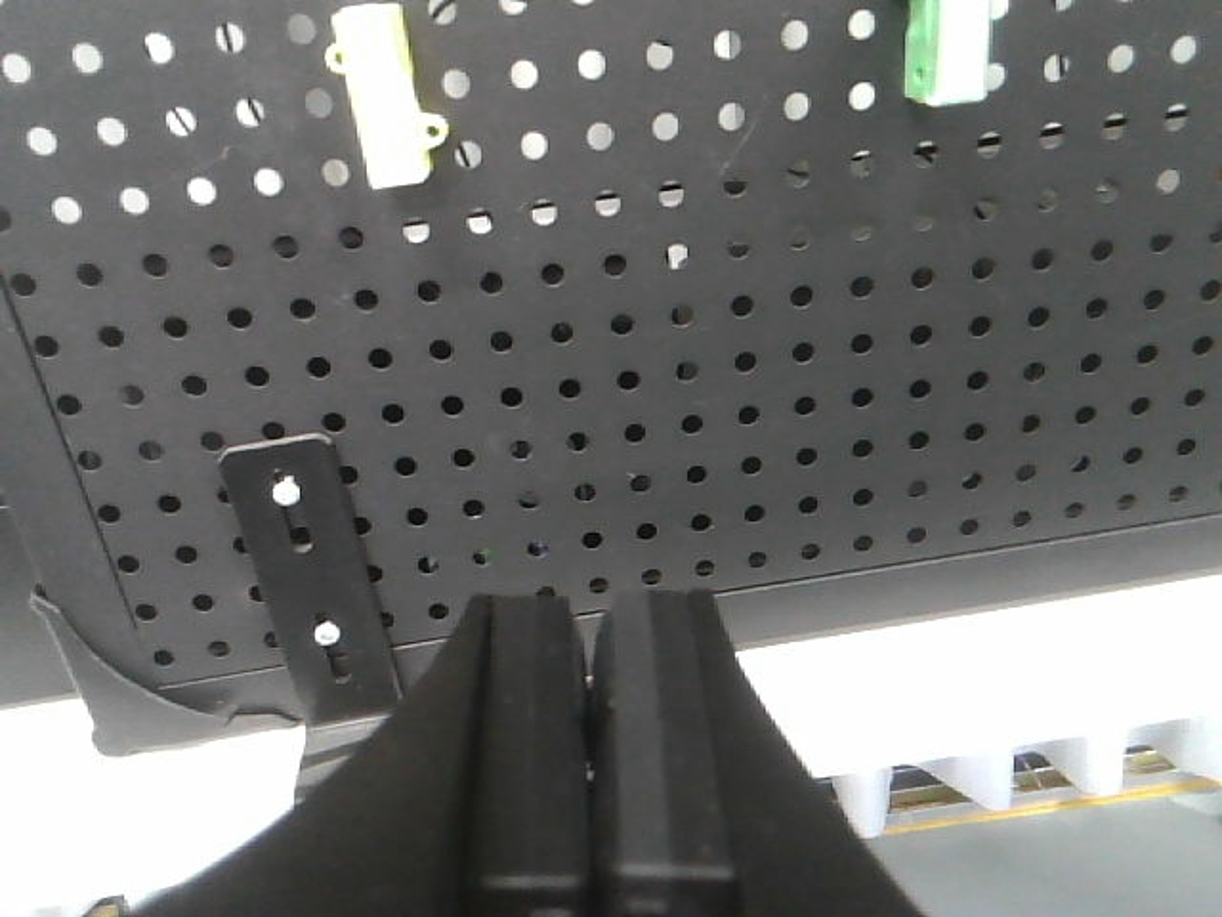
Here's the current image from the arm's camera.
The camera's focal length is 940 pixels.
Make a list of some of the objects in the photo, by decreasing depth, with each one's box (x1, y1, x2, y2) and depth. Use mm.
1. black metal bracket: [31, 594, 292, 757], 278 mm
2. black metal bracket: [220, 434, 401, 726], 253 mm
3. black perforated metal panel: [0, 0, 1222, 684], 240 mm
4. yellow plastic part: [327, 2, 449, 189], 206 mm
5. green and white plastic part: [905, 0, 993, 107], 205 mm
6. black metal bracket: [137, 592, 920, 917], 78 mm

